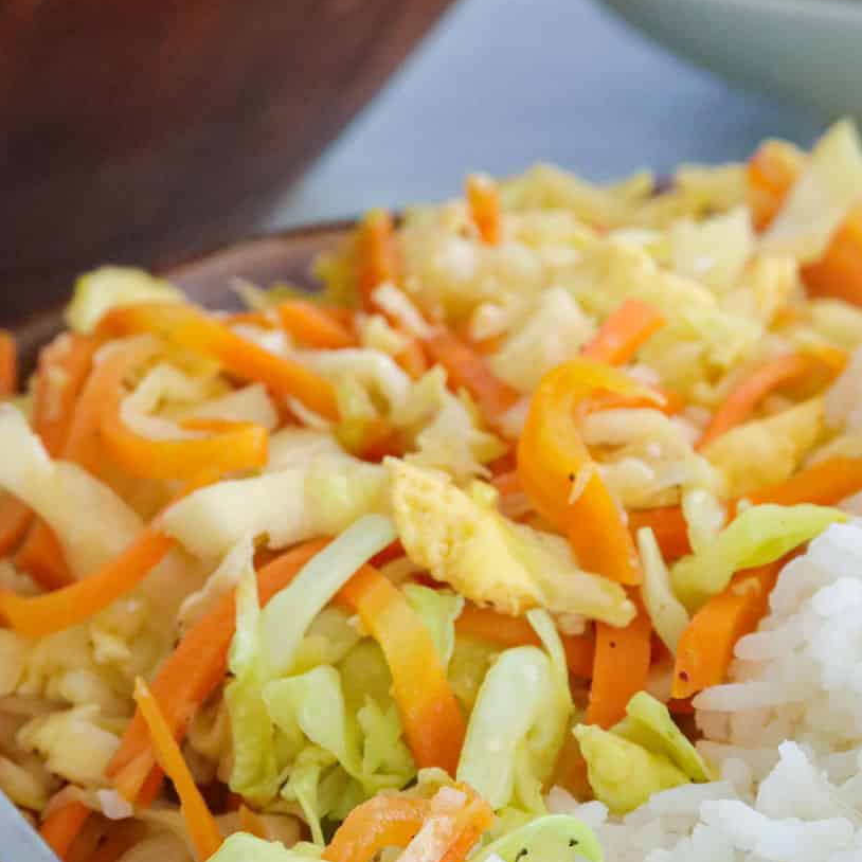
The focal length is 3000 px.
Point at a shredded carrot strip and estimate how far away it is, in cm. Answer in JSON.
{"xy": [196, 676], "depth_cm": 38.0}
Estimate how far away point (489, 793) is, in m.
0.36
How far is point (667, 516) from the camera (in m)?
0.39
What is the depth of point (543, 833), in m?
0.35
